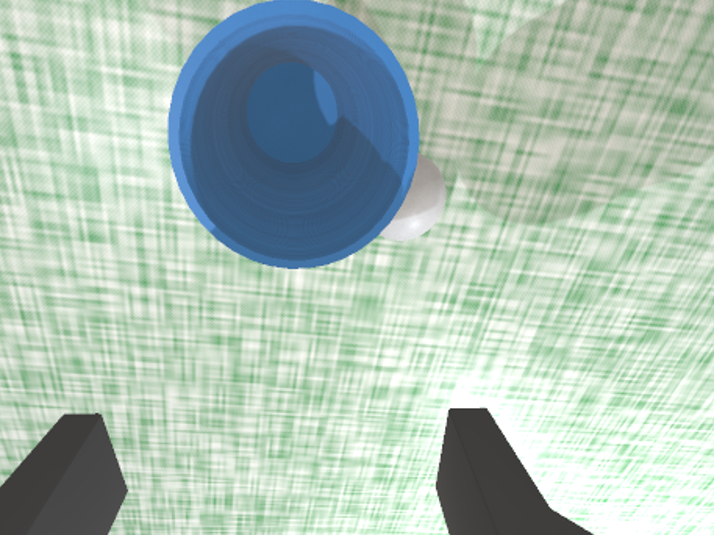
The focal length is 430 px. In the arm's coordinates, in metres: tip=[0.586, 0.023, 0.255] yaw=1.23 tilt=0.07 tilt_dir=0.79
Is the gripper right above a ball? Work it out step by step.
Ball: pixel (419, 204)
Going straight down, the gripper lands at: (283, 215)
Error right in the image ≈ 0.063 m
Error up in the image ≈ 0.016 m
Image right, in the arm's axes = (cos(yaw), sin(yaw)) = (cos(1.23), sin(1.23)) = (0.334, 0.942)
Image up, in the arm's axes = (-sin(yaw), cos(yaw)) = (-0.942, 0.334)
Move = error right × image right + error up × image up = 0.063 × (0.334, 0.942) + 0.016 × (-0.942, 0.334) = (0.006, 0.065) m
Target = tip + move = (0.586, 0.023) + (0.006, 0.065) = (0.592, 0.088) m
Distance to move = √(0.006² + 0.065²) = 0.065 m
Lined up (within 0.02 m)? 0.065 ≥ 0.02, so no
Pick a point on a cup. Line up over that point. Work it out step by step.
Cup: pixel (292, 133)
Going straight down, the gripper lands at: (283, 215)
Error right in the image ≈ 0.007 m
Error up in the image ≈ 0.042 m
Image right, in the arm's axes = (cos(yaw), sin(yaw)) = (cos(1.23), sin(1.23)) = (0.334, 0.942)
Image up, in the arm's axes = (-sin(yaw), cos(yaw)) = (-0.942, 0.334)
Move = error right × image right + error up × image up = 0.007 × (0.334, 0.942) + 0.042 × (-0.942, 0.334) = (-0.037, 0.021) m
Target = tip + move = (0.586, 0.023) + (-0.037, 0.021) = (0.549, 0.044) m
Distance to move = √((-0.037)² + 0.021²) = 0.043 m
Lined up before moving (within 0.02 m)? 0.043 ≥ 0.02, so no
